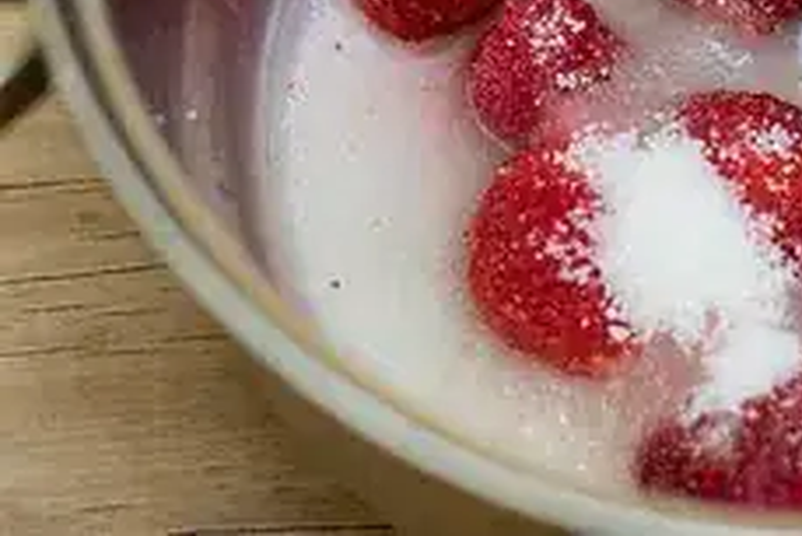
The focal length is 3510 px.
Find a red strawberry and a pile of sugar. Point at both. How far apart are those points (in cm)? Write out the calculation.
Red strawberry: at (800, 443), depth ≈ 50.1 cm
Pile of sugar: at (691, 260), depth ≈ 53.3 cm
Difference across the image ≈ 2.9 cm
Depth difference = 53.3 - 50.1 = 3.2 cm
Total distance = sqrt(difference across the image^2 + depth difference^2) = sqrt(2.9^2 + 3.2^2) = 4.3 cm
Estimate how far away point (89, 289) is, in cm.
55.0
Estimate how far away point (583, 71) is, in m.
0.56
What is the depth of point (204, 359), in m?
0.55
